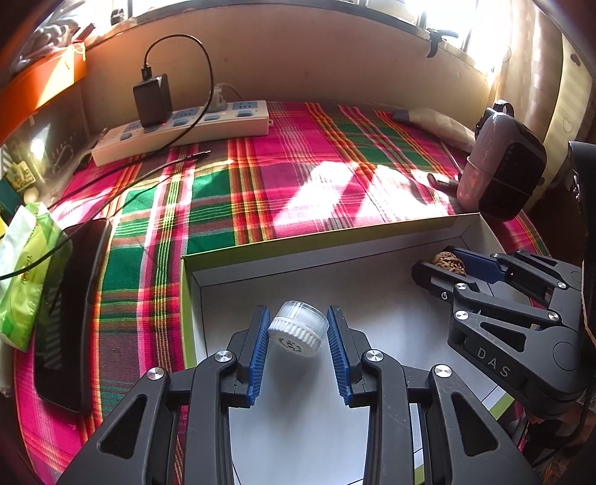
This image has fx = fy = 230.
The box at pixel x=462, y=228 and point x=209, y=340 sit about 22.4 centimeters from each other.
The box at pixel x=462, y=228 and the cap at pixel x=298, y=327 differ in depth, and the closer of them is the cap.
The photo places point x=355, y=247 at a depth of 14.7 centimeters.
